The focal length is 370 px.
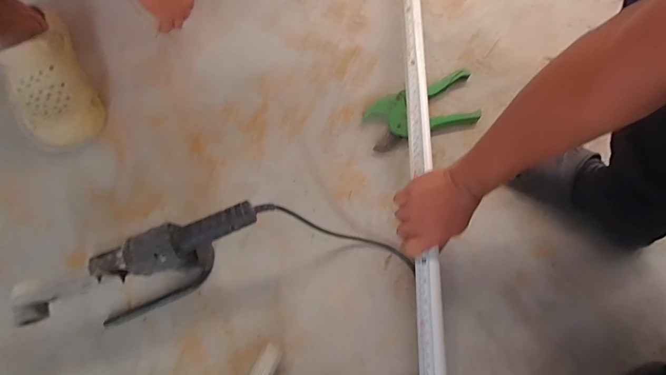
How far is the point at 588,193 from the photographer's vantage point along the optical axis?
1.766ft

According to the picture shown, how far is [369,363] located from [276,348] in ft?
0.441

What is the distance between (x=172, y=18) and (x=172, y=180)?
266 millimetres

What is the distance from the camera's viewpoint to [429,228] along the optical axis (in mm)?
483

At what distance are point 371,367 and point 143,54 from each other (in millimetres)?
655

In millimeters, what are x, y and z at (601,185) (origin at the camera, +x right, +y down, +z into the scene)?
(378, -3, 525)

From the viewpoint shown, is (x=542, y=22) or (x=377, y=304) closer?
(x=377, y=304)

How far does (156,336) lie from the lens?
0.560 metres

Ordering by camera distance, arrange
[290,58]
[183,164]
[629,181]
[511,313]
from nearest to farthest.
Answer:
[629,181] < [511,313] < [183,164] < [290,58]

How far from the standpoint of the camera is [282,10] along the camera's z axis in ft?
2.370

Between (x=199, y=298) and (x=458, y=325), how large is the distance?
38.6 cm

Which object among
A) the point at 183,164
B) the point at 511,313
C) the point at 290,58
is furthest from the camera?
the point at 290,58

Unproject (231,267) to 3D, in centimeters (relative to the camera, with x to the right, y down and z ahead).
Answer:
(-15.5, 12.3, 57.1)

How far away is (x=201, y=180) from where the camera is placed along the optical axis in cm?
60.8

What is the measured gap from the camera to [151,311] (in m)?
0.567

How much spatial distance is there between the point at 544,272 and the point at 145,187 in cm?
64.2

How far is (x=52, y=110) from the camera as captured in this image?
607mm

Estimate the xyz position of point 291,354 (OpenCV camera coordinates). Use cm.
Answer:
(-5.9, 23.6, 52.8)

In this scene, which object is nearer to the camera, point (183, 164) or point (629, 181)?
point (629, 181)

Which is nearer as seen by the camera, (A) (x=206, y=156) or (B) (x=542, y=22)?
(A) (x=206, y=156)

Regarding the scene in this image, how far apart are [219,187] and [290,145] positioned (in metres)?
0.139

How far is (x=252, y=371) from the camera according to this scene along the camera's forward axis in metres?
0.513

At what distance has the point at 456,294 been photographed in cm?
54.9
